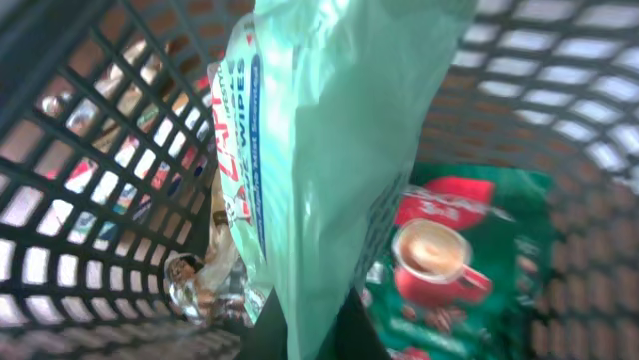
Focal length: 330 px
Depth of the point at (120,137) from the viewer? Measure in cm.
26.8 cm
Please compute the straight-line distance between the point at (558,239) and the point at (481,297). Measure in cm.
10.9 cm
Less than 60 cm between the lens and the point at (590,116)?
yes
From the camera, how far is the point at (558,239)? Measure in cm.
29.1 cm
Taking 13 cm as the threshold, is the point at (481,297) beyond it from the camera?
yes
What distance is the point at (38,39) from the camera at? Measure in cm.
19.6 cm
